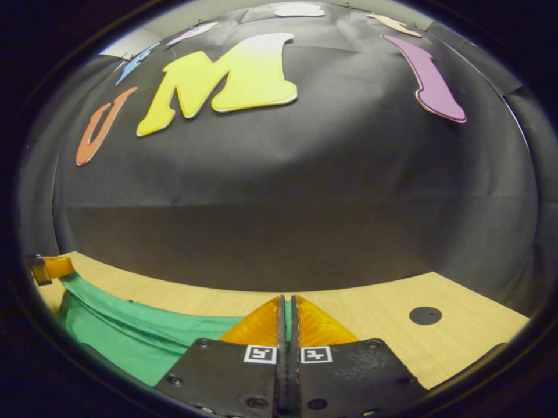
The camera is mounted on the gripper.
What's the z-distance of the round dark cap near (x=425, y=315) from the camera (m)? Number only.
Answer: 0.167
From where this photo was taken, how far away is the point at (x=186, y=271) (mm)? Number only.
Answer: 303
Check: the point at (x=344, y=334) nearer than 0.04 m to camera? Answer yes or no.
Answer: no
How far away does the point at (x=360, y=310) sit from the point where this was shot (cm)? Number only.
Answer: 22.8
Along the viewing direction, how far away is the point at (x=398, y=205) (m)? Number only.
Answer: 0.246
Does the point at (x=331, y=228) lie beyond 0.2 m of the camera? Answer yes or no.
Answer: yes
